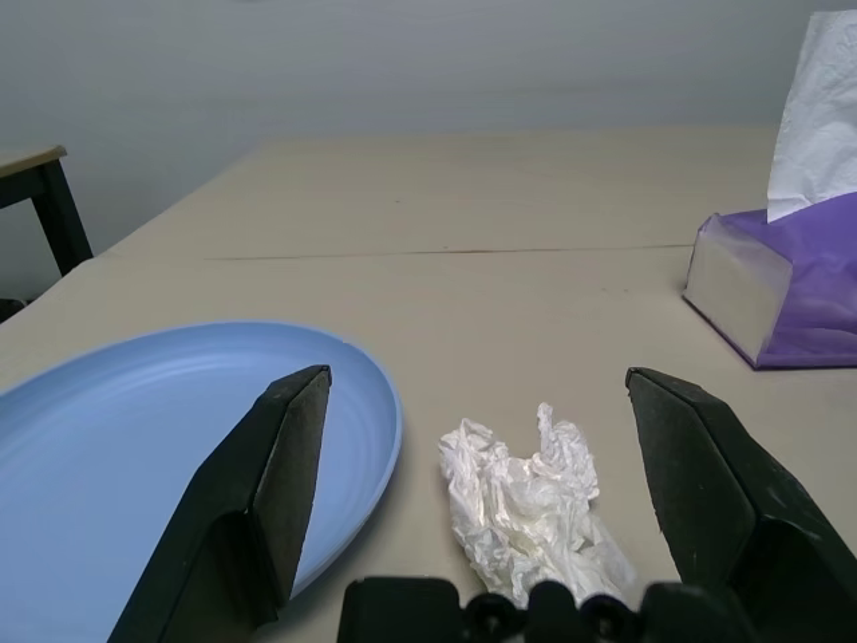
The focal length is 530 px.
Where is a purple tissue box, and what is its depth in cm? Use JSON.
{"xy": [771, 284], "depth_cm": 26.4}
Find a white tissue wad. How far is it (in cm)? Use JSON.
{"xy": [528, 529], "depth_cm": 16.1}
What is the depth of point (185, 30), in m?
1.197
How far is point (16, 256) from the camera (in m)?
1.584
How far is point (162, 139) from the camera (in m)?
1.325
